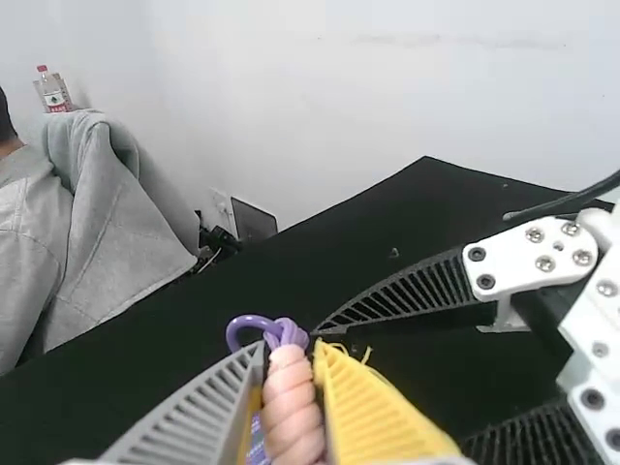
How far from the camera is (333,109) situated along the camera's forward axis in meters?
1.07

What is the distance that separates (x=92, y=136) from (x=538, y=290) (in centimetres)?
77.5

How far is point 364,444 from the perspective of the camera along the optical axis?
0.08 m

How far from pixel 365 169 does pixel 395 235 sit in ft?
1.57

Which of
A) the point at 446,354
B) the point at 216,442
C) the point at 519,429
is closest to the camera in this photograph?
the point at 216,442

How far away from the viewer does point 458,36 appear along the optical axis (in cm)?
75.0

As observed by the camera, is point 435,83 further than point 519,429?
Yes

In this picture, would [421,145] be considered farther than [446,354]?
Yes

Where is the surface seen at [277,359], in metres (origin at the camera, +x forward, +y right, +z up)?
(0.117, -0.006, -0.035)

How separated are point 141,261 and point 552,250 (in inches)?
25.88

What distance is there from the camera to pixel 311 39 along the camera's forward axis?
3.289 ft

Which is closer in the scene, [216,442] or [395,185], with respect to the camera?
[216,442]

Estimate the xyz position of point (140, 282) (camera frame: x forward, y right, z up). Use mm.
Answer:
(694, -250, -84)

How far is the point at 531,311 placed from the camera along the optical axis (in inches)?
6.30

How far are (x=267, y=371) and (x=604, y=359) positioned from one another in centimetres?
9.7

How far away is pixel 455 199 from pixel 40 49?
71.96 inches

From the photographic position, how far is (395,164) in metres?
1.00

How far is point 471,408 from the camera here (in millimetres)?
396

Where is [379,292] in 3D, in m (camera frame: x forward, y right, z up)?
(0.189, 0.034, -0.027)

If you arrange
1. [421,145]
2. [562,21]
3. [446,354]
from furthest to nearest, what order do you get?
[421,145] → [562,21] → [446,354]

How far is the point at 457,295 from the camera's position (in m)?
0.17

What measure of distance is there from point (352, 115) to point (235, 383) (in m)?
0.98

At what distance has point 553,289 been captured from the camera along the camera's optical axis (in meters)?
0.15
